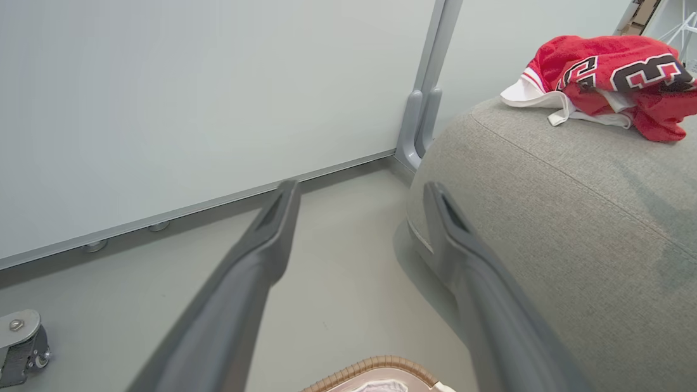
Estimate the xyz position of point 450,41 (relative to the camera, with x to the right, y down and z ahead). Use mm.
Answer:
(237, -356, 674)

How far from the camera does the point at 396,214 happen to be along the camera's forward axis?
725 millimetres

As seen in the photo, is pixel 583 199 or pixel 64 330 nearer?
pixel 583 199

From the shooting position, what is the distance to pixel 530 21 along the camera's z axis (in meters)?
0.771

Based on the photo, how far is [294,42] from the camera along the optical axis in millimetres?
475

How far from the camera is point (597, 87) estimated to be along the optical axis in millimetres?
345

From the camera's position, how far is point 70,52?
0.333 meters

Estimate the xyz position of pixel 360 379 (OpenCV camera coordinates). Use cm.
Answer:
(1.3, 19.6, 33.8)

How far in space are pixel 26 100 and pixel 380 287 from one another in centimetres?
57.0

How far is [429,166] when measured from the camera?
1.555 feet

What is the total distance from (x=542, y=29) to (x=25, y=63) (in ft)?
3.591

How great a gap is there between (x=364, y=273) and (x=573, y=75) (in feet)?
1.485

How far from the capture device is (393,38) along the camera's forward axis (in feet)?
1.908

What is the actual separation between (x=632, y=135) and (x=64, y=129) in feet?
2.354

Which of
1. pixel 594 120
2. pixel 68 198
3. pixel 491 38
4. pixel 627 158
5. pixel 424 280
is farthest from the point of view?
pixel 491 38

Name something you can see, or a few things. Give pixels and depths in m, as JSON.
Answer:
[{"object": "floor", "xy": [340, 285], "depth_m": 0.569}, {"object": "seat", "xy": [613, 240], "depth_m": 0.297}]

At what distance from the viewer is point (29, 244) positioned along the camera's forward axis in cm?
44.1
